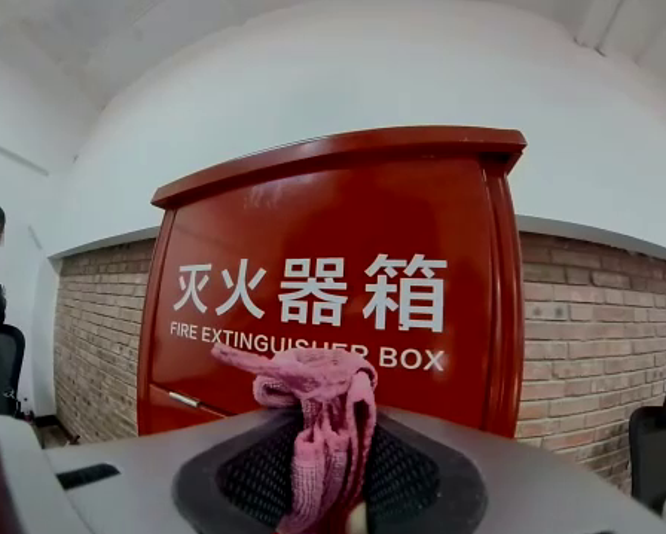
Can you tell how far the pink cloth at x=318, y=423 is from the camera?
Around 81 mm.
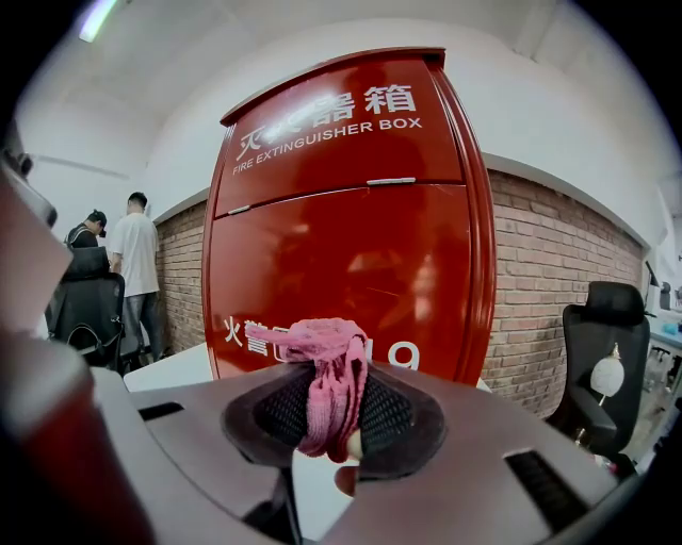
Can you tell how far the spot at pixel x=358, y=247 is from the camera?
Around 121 mm.
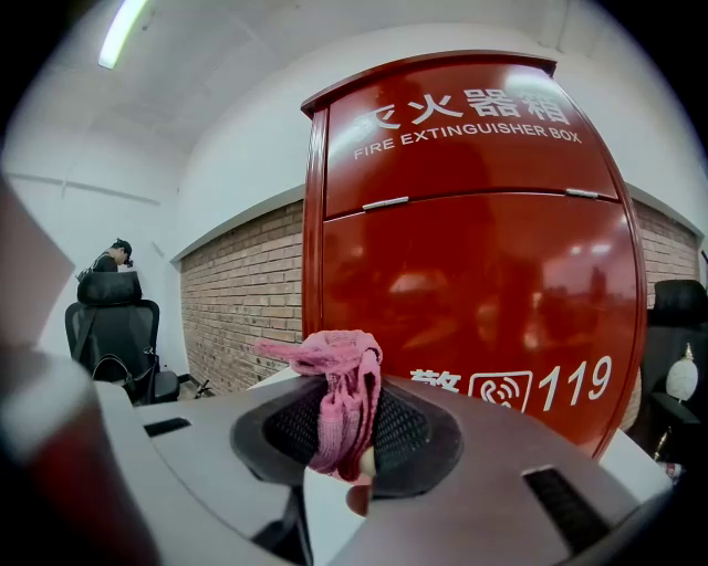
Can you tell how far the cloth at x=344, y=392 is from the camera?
Around 87 mm.
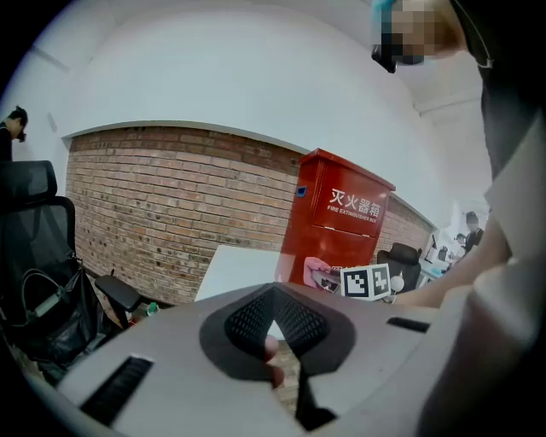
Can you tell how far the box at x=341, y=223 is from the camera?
Around 384 mm.
